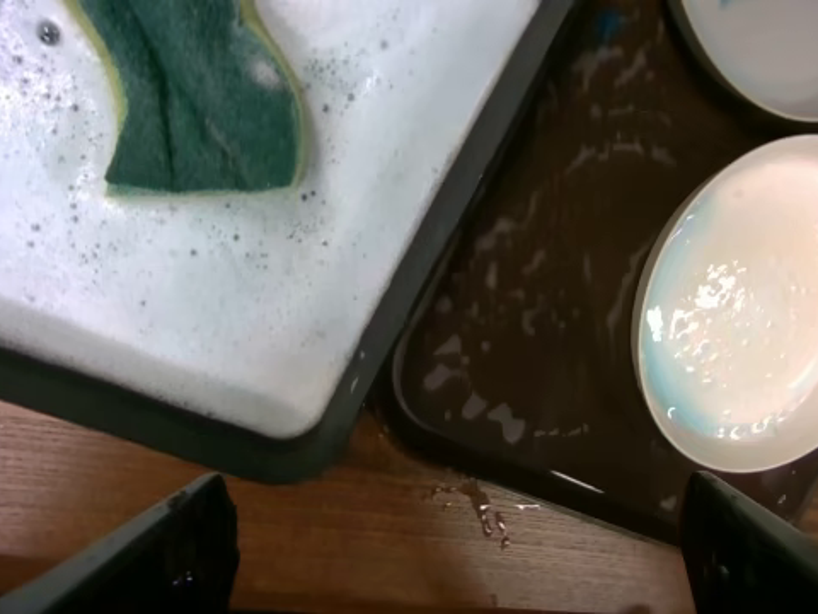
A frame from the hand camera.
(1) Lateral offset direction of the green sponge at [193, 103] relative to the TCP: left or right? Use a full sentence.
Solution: The lateral correction needed for the green sponge at [193, 103] is to the left.
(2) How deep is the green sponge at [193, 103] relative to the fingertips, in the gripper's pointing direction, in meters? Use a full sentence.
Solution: Projected onto the approach axis, the distance from the fingertips to the green sponge at [193, 103] comes to 0.123 meters.
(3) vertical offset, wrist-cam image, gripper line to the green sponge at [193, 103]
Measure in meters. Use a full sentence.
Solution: The up/down offset of the green sponge at [193, 103] from the tool axis, in the tool frame, is 0.053 meters up.
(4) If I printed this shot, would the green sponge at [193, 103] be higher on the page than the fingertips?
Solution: Yes.
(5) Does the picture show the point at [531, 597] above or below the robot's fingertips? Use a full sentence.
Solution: The point at [531, 597] appears below the robot's fingertips in the picture.
